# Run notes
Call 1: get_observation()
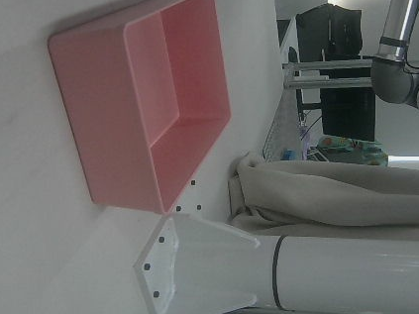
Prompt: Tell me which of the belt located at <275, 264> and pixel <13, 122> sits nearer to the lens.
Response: Pixel <13, 122>.

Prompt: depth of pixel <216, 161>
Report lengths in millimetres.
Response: Its depth is about 1075 millimetres.

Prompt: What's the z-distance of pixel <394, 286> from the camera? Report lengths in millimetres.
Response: Roughly 688 millimetres.

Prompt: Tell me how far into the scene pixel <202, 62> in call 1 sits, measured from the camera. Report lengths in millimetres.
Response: Depth: 800 millimetres.

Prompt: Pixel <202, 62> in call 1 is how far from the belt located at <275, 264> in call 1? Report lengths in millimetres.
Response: That's roughly 366 millimetres.

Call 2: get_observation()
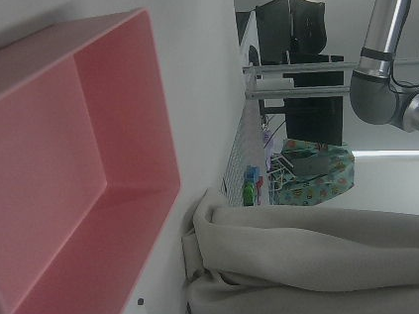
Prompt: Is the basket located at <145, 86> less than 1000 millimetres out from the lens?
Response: yes

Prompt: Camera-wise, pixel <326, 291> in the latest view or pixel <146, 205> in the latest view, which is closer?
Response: Pixel <146, 205> in the latest view is closer.

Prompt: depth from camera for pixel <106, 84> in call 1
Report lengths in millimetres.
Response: Roughly 515 millimetres.

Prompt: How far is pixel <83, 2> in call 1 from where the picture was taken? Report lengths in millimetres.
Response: It's about 583 millimetres away.

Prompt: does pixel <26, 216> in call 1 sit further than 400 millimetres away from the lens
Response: yes

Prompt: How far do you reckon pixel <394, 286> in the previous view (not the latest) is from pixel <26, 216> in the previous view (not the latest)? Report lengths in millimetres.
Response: Looks like 523 millimetres.

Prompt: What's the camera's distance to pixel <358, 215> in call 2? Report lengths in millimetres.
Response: 959 millimetres from the camera.

